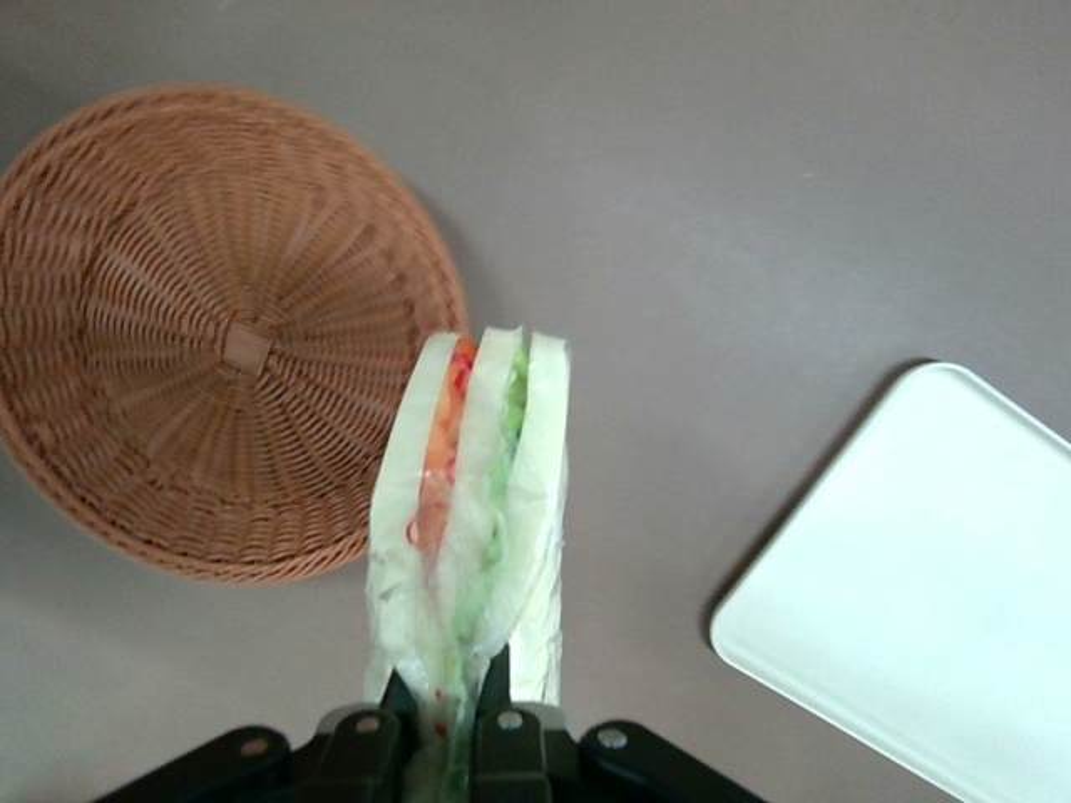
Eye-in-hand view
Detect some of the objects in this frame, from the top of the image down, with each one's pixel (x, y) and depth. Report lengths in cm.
1. brown wicker basket: [218, 306], 40.7 cm
2. white tray: [916, 601], 48.1 cm

